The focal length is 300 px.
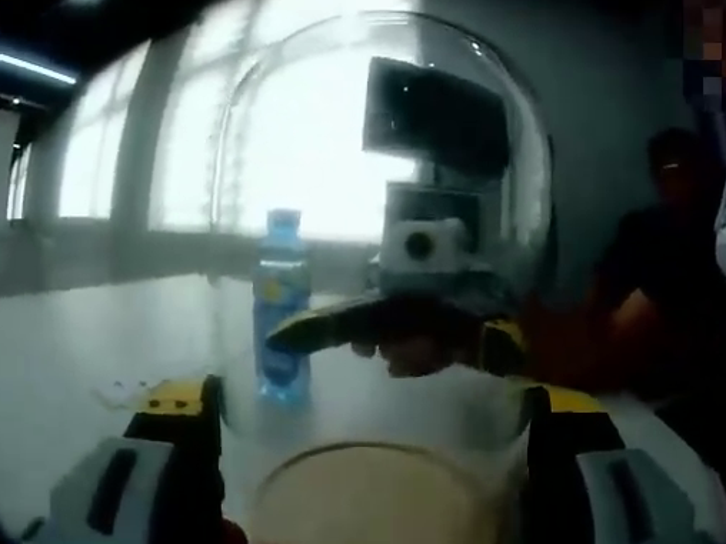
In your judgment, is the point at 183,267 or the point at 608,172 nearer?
the point at 608,172

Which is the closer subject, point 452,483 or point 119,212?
point 452,483

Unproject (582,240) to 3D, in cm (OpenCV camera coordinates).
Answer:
(92.9, -12.1, 103.4)

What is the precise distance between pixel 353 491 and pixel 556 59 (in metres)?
1.736

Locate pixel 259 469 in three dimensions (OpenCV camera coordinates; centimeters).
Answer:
(-8.1, 15.2, 18.7)

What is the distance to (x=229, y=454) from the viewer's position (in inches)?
7.95

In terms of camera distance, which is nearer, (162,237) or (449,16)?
(449,16)

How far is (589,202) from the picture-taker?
3.324ft

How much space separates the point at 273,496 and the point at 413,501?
0.095 m

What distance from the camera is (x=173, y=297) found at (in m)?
0.711

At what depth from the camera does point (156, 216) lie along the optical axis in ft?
5.453

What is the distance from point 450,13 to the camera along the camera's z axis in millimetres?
1111

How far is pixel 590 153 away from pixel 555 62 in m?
0.509

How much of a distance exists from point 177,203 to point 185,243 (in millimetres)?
276

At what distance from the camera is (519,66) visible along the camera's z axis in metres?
1.045

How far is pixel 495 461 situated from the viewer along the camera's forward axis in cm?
20.8

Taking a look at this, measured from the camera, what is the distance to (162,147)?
1646 mm
